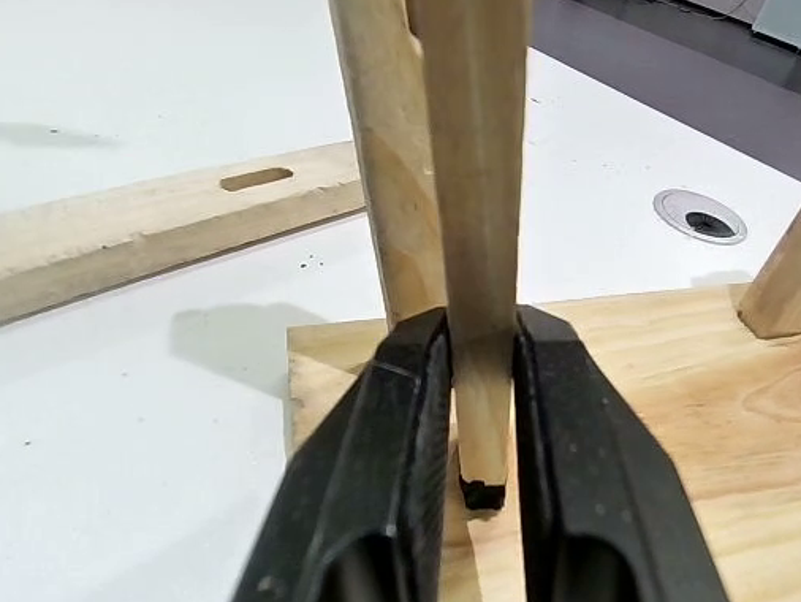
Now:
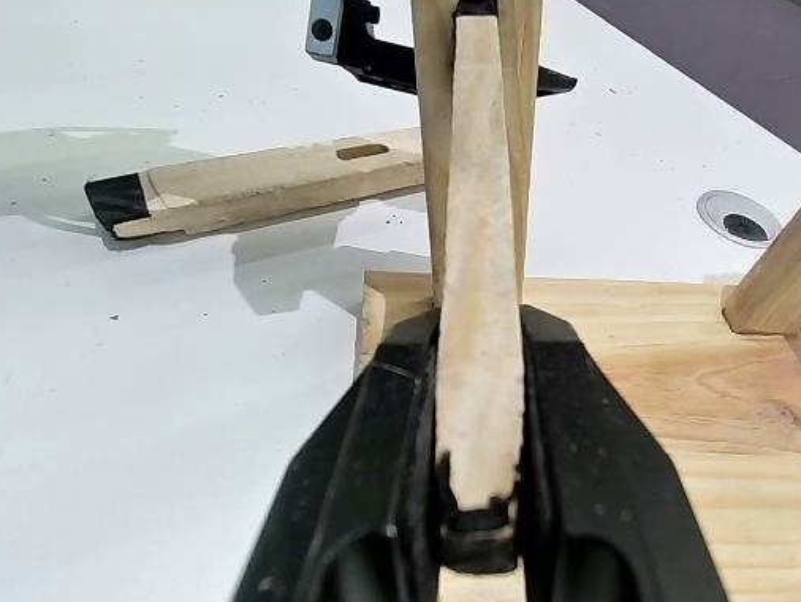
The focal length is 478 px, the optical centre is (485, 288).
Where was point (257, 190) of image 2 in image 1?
[100, 243]
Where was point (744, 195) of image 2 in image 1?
[697, 192]
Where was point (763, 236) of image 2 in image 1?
[730, 232]
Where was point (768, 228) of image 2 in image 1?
[731, 223]
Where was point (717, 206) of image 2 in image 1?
[675, 205]
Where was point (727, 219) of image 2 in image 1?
[688, 218]
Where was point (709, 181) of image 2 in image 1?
[658, 181]
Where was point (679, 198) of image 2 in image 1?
[635, 201]
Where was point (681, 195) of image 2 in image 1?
[635, 198]
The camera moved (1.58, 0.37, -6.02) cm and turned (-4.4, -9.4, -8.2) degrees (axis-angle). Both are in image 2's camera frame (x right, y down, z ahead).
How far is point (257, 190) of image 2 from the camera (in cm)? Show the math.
In image 1: (100, 243)
Lens distortion: small
With the camera's turn undone = (100, 243) rotated by (4.4, 9.4, 8.2) degrees = (222, 168)
Disparity in x = 222 - 257 = -35 px
Pixels from centre = 222 - 485 = -263 px
Depth = (focal length * move right - pixels from centre * move ahead) / disparity = (478 * 1.58 - (-263) * (-6.02)) / (-35) = (755.24 - 1583.26) / (-35) = -828.02 / (-35) = 23.7 cm
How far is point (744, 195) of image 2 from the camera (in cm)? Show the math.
In image 1: (697, 192)
Lens distortion: small
With the camera's turn undone = (697, 192) rotated by (4.4, 9.4, 8.2) degrees = (820, 183)
Disparity in x = 820 - 744 = 76 px
Pixels from centre = 820 - 485 = 335 px
Depth = (focal length * move right - pixels from centre * move ahead) / disparity = (478 * 1.58 - 335 * (-6.02)) / 76 = (755.24 - (-2016.7)) / 76 = 2771.94 / 76 = 36.5 cm
